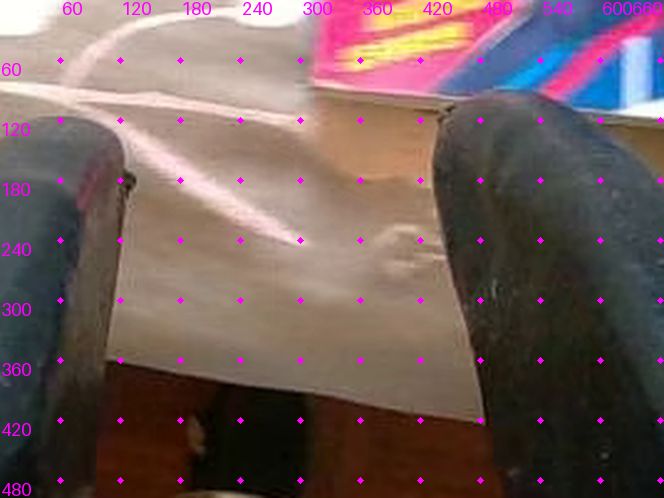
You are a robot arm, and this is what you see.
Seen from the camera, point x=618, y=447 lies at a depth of six centimetres.
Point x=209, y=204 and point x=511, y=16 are eight centimetres apart.
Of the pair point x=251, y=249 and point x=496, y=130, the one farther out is point x=251, y=249.
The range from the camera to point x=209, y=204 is twenty-four centimetres.
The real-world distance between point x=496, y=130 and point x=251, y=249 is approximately fifteen centimetres.
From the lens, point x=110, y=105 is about twenty-three centimetres away.
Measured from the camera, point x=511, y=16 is twenty-two centimetres away.
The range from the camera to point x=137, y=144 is twenty-three centimetres.
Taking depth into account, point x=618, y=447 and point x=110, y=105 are eighteen centimetres apart.
